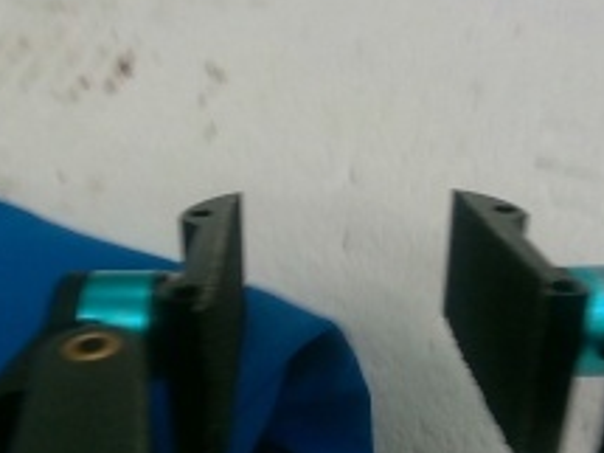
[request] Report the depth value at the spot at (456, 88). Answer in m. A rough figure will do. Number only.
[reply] 0.15
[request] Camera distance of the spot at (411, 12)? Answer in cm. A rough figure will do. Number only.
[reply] 17
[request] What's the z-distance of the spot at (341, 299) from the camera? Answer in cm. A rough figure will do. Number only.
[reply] 13
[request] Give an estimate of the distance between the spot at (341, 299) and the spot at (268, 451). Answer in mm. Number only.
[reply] 41
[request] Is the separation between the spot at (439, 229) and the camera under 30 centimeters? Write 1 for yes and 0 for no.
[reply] 1
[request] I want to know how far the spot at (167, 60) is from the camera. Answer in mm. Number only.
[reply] 179
